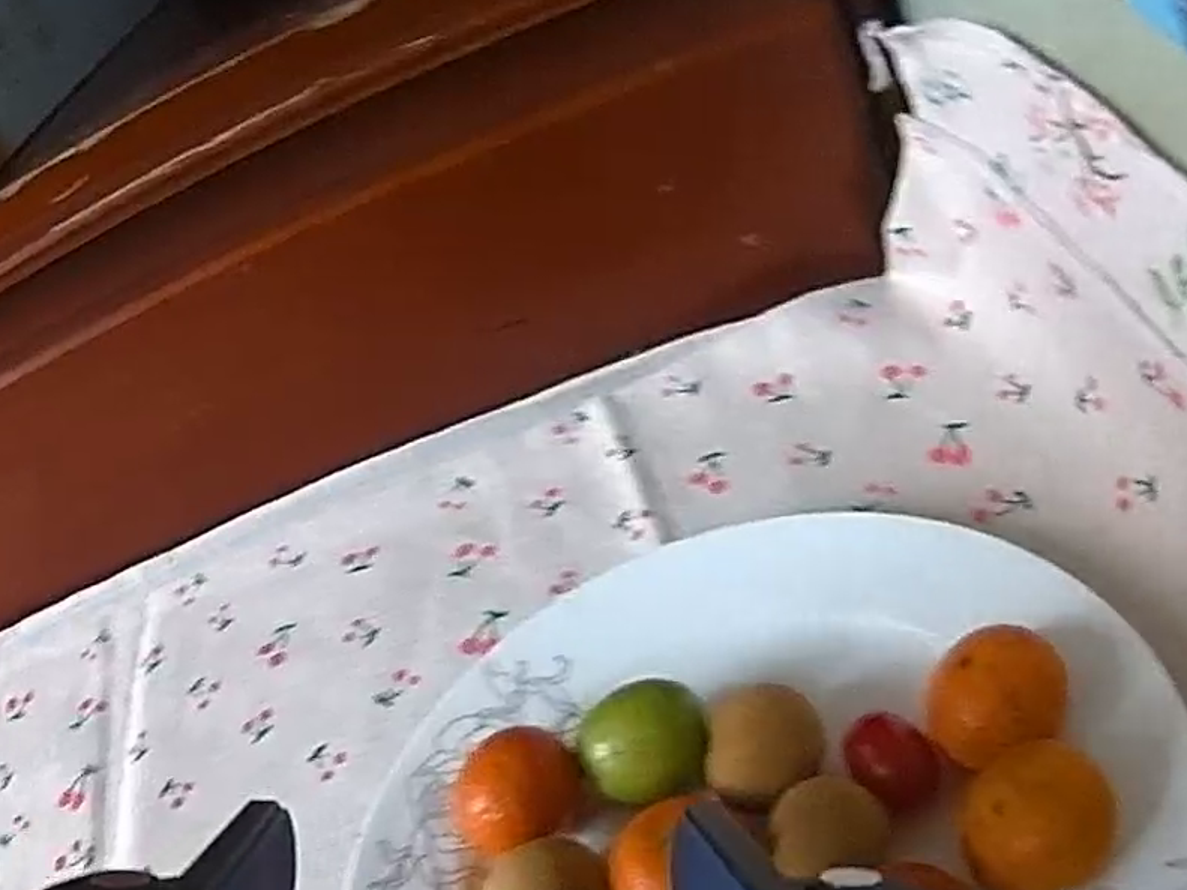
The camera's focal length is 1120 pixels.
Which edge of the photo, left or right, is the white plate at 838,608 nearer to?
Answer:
right
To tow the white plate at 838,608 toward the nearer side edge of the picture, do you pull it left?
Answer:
no
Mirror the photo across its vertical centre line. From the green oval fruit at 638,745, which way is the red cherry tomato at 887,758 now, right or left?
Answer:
left
